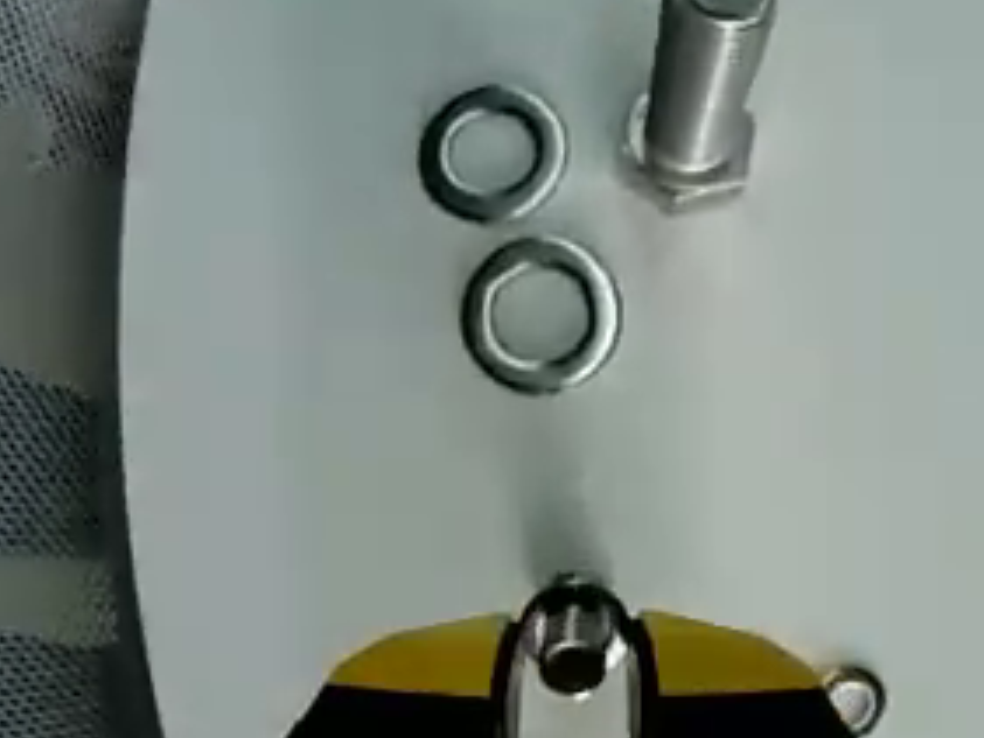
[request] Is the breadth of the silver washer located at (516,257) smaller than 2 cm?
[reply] nope
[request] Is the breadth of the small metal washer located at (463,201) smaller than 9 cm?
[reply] yep
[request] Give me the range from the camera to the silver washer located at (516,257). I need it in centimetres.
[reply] ~17.0 cm
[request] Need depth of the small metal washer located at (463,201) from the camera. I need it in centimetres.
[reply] ~17.4 cm
